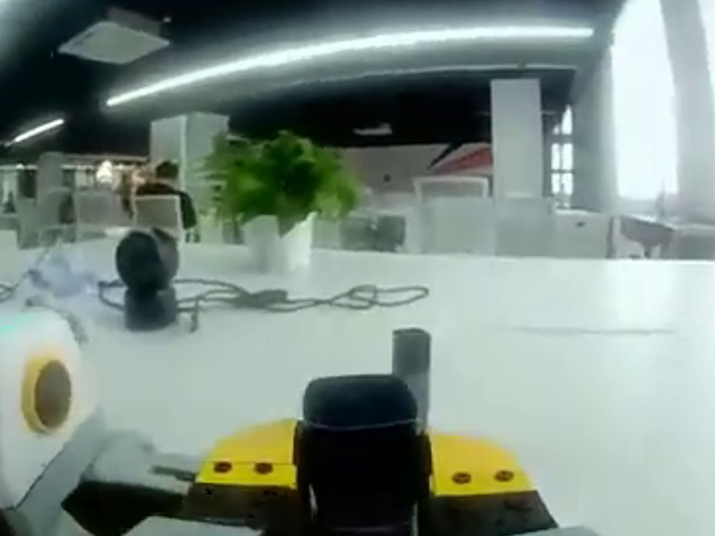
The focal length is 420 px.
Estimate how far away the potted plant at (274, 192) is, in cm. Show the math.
Real size: about 26.6 cm
Opposite edges: (234, 224), (329, 150)
Apparent size = sqrt((329 - 234)^2 + (224 - 150)^2) = 120 px
Distance = focal length * real size / apparent size = 420 * 26.6 / 120 = 93.1 cm
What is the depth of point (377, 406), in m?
0.100
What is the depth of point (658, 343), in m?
0.422
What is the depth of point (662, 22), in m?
2.243
